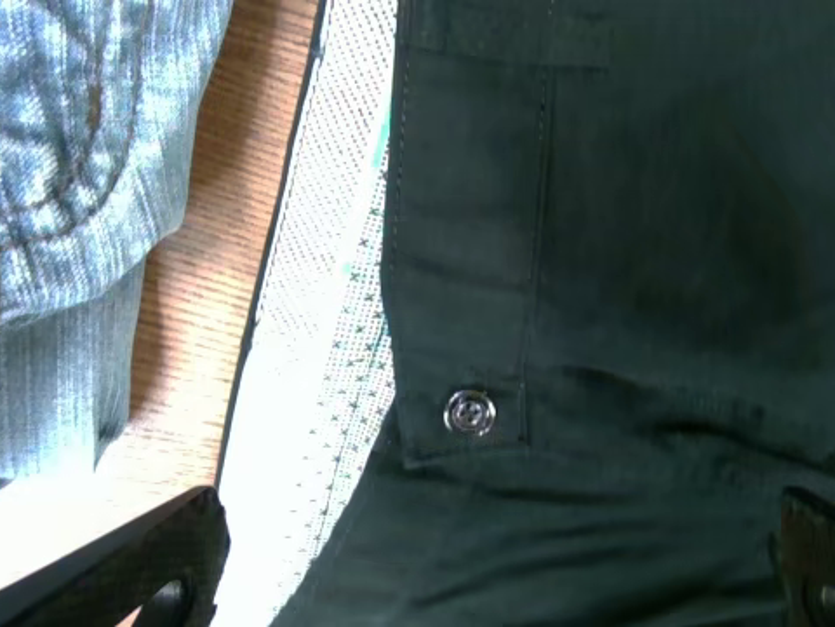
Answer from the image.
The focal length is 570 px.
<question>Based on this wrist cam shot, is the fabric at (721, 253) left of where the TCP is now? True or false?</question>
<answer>false</answer>
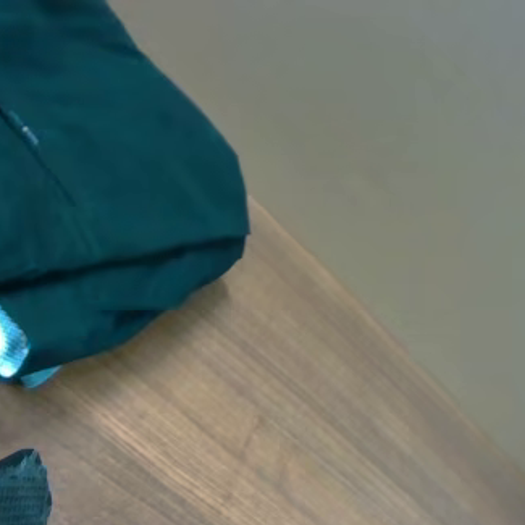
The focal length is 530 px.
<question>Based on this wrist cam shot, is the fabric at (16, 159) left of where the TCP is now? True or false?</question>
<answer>true</answer>
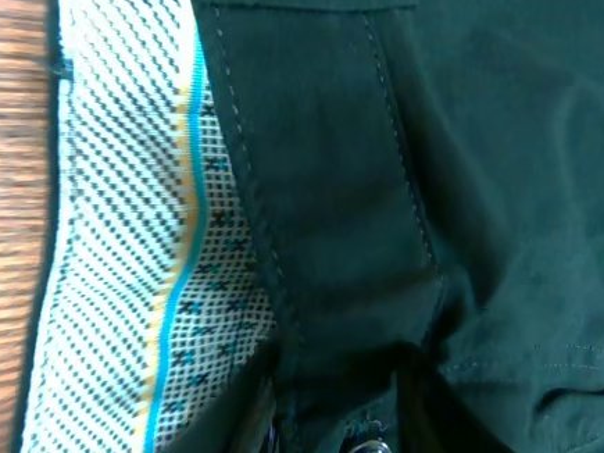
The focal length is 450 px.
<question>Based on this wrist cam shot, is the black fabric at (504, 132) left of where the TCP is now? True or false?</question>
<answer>false</answer>
